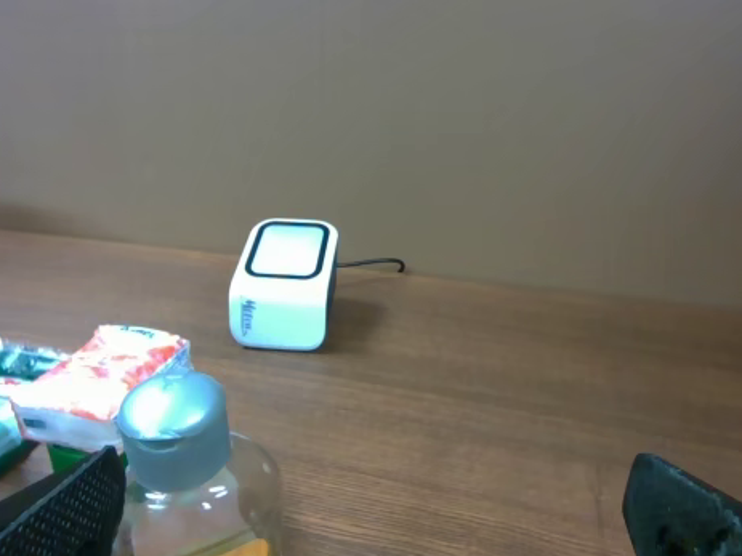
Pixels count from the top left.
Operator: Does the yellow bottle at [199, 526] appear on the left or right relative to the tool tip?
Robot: left
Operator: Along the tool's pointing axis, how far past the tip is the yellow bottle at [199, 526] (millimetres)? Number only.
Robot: 45
